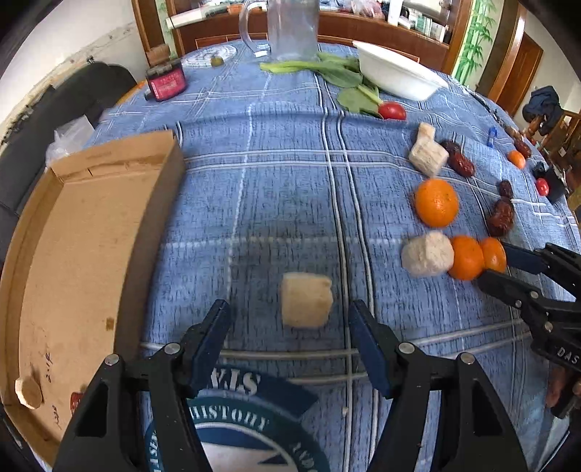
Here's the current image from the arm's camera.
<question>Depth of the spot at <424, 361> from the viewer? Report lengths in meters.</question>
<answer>0.063 meters</answer>
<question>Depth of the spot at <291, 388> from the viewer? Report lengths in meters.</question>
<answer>0.101 meters</answer>
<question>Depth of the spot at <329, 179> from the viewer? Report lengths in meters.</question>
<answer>0.163 meters</answer>
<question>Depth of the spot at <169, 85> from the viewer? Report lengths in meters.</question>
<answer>0.224 meters</answer>
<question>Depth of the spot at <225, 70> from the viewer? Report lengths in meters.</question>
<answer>0.276 meters</answer>
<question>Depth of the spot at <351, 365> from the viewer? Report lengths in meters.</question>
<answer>0.106 meters</answer>
